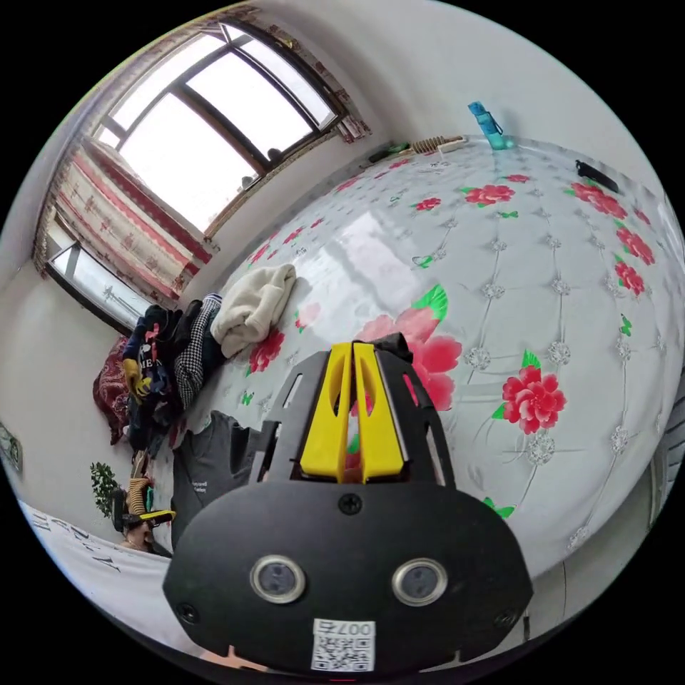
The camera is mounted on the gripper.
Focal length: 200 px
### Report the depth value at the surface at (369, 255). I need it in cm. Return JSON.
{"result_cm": 52.4}

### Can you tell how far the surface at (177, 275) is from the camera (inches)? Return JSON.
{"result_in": 55.6}

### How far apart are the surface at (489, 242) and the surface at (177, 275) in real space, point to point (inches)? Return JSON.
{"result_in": 87.5}

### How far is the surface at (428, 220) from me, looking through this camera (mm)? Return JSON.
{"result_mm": 464}

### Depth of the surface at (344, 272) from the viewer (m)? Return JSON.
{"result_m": 0.546}

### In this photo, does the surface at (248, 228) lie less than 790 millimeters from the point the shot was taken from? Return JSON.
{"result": false}

